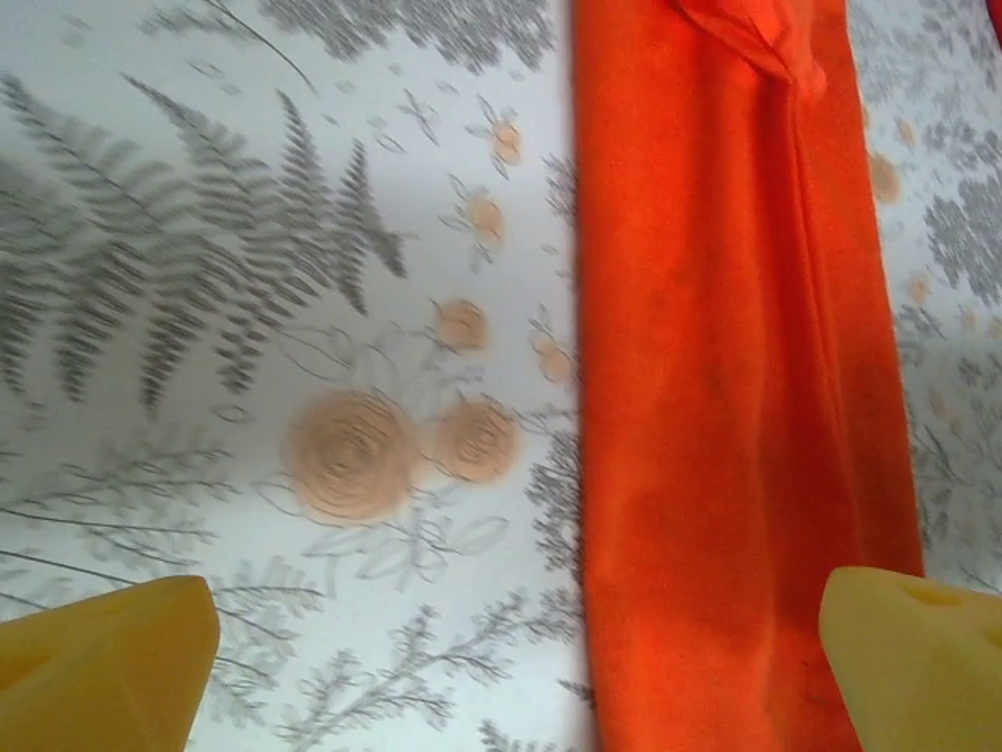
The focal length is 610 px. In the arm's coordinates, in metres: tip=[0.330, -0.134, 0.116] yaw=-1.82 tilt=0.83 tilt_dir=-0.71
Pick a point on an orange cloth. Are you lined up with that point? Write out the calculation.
Orange cloth: at (746, 439)
Spot straight below the gripper: (369, 576)
Gap right in the image: about 0.145 m
Gap up in the image: about 0.048 m
Image right, in the arm's axes = (cos(yaw), sin(yaw)) = (cos(-1.82), sin(-1.82)) = (-0.247, -0.969)
Image up, in the arm's axes = (-sin(yaw), cos(yaw)) = (0.969, -0.247)
Move = gap right * image right + gap up * image up = 0.145 * (-0.247, -0.969) + 0.048 * (0.969, -0.247) = (0.011, -0.152) m
Target = tip + move = (0.330, -0.134) + (0.011, -0.152) = (0.341, -0.286) m
Length of the move = sqrt(0.011^2 + (-0.152)^2) = 0.152 m
Lined up (within 0.02 m)? 0.152 >= 0.02, so no
